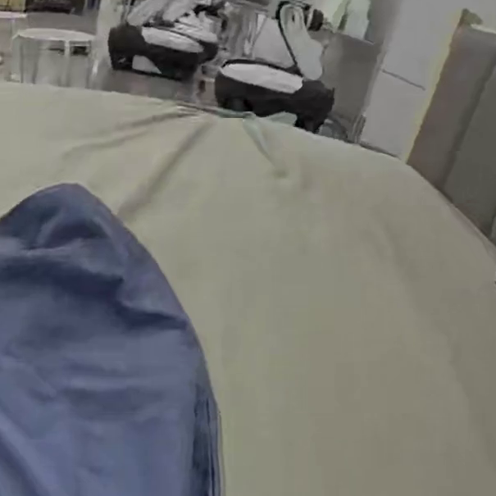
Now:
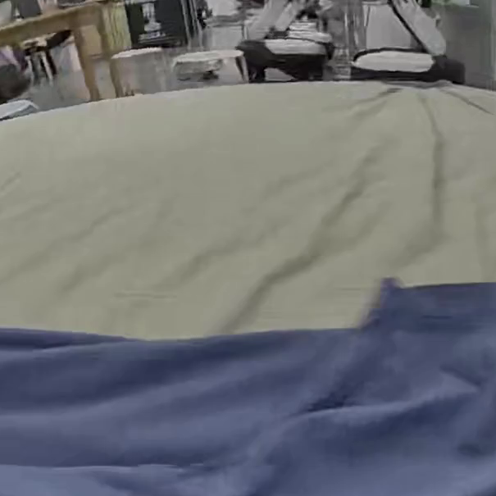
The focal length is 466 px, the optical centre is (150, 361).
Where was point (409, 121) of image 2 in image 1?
[145, 158]
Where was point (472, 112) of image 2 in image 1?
[249, 157]
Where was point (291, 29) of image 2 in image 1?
[180, 21]
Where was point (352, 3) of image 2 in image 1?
[248, 11]
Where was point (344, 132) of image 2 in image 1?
[29, 174]
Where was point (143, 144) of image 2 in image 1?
out of view
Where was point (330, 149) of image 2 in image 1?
out of view
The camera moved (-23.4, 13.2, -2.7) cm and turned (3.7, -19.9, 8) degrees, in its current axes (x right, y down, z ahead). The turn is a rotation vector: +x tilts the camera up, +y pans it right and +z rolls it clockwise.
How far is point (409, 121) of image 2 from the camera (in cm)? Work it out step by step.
Same point in image 1: (145, 158)
Lens distortion: too large to triangulate
Estimated depth ~ 54.1 cm
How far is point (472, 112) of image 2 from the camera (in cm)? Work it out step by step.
Same point in image 1: (249, 157)
Lens distortion: too large to triangulate
Estimated depth ~ 58.0 cm
